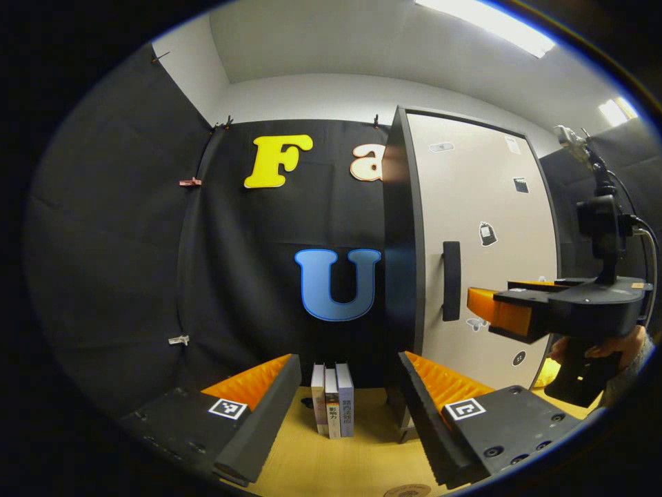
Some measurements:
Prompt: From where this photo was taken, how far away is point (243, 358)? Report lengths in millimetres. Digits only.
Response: 726

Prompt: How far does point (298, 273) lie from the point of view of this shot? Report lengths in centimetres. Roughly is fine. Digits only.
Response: 78

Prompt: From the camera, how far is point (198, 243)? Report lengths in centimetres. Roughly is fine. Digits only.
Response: 77

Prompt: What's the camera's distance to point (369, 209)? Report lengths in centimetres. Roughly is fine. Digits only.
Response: 84

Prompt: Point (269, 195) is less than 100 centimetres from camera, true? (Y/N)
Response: Y

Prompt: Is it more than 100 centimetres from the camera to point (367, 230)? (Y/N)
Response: N

